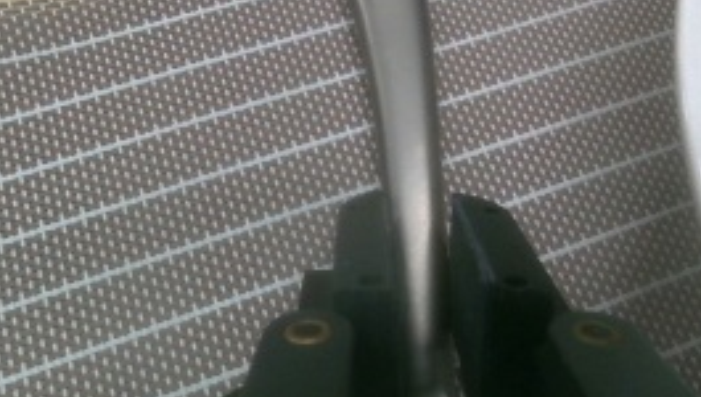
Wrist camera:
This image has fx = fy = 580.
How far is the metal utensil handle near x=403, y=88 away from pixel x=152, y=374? About 6.9 cm.
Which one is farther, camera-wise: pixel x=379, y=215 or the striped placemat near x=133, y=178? The farther one is the striped placemat near x=133, y=178.
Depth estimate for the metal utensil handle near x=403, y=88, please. It's roughly 10.6 cm from the lens.
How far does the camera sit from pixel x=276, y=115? About 11.9 cm from the camera.
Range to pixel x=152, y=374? Its depth is about 10.3 cm.
